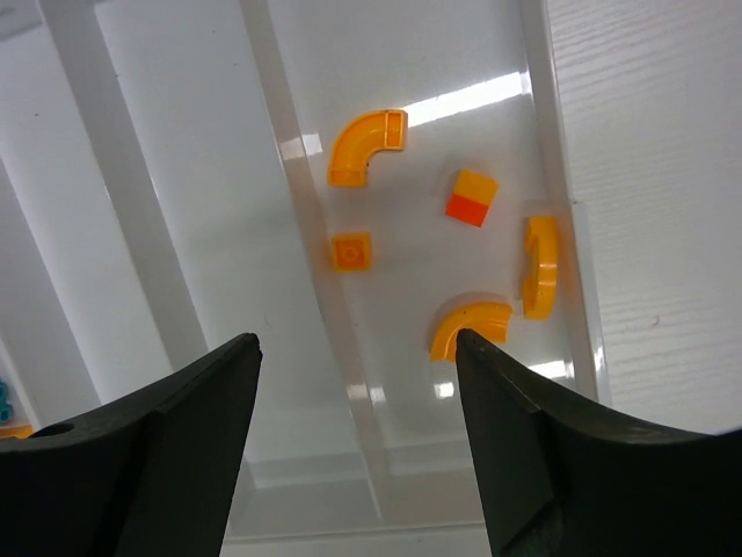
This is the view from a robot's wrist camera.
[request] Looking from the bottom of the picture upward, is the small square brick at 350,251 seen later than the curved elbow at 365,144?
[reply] no
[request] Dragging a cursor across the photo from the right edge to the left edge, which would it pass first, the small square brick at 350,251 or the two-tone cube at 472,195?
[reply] the two-tone cube
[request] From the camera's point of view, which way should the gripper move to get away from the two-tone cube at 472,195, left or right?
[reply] left
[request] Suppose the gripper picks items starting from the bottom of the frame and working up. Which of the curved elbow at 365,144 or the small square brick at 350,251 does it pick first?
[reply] the small square brick
